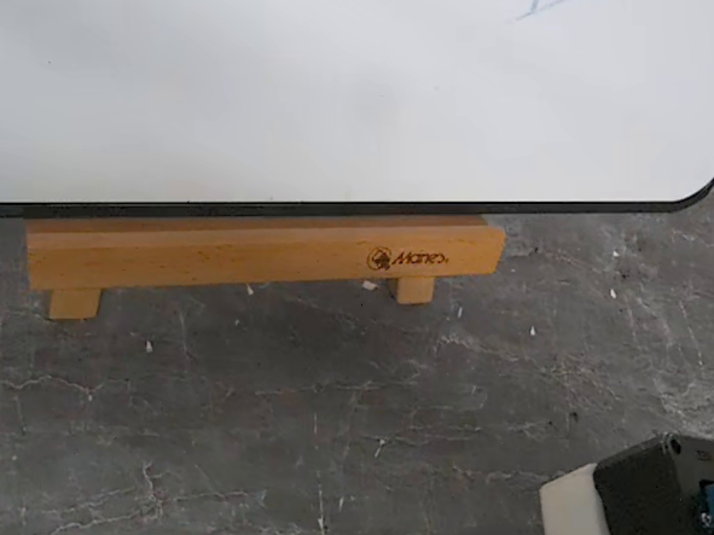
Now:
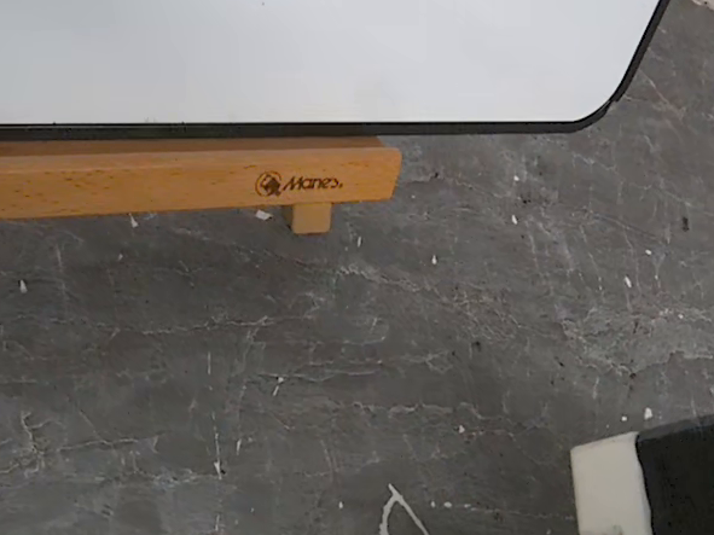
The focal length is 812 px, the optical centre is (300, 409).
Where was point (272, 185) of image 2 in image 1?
[382, 259]
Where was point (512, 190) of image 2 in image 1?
[611, 265]
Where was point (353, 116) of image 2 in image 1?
[460, 196]
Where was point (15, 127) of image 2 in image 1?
[154, 205]
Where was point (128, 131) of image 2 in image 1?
[253, 208]
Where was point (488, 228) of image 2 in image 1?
[587, 302]
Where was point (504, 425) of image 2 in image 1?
hidden
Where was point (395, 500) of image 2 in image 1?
out of view
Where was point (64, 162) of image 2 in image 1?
[197, 237]
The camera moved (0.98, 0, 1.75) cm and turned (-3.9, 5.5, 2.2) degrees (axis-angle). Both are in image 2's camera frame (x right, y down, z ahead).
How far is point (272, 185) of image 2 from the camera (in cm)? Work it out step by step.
Match in image 1: (382, 259)
Lens distortion: small, but non-square pixels can throw off triangulation
Depth by eye ≈ 30.5 cm
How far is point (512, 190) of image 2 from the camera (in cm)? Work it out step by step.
Match in image 1: (611, 265)
Lens distortion: small, but non-square pixels can throw off triangulation
Depth by eye ≈ 42.4 cm
